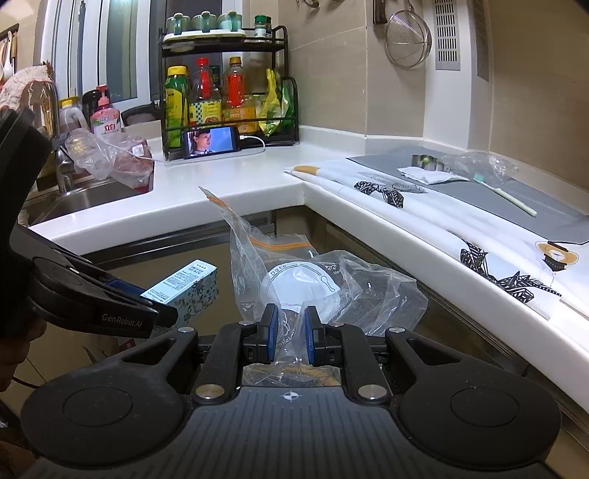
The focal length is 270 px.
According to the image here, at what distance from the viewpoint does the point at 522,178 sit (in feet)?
1.67

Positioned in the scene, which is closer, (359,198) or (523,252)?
(523,252)

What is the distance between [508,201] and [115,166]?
88.7cm

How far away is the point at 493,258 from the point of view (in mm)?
197

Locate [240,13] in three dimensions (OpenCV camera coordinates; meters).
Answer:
(-0.193, -0.893, 0.761)

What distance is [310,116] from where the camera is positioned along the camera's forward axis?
79.1 centimetres

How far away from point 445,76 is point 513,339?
0.69 metres

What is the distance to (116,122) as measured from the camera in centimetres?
66.2

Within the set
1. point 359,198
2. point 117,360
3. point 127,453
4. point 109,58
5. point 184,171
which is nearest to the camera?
point 127,453

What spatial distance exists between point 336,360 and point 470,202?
1.245ft

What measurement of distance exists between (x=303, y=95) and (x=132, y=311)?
0.84 metres

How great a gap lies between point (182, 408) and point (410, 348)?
0.07 metres

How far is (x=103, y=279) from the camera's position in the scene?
182mm

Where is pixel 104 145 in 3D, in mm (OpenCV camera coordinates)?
(-480, -258, 553)

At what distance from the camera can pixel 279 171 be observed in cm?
51.1

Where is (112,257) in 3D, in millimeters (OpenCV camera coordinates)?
(-271, 18, 354)

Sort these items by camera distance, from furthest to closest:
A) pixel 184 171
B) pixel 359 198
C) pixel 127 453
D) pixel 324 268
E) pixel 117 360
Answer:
pixel 184 171, pixel 359 198, pixel 324 268, pixel 117 360, pixel 127 453

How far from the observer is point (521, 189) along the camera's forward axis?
0.41m

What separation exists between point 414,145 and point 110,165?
0.79 m

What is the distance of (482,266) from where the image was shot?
19.5cm

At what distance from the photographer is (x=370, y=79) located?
0.54m

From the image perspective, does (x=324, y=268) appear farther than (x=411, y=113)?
No

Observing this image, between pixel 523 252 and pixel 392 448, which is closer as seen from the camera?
pixel 392 448
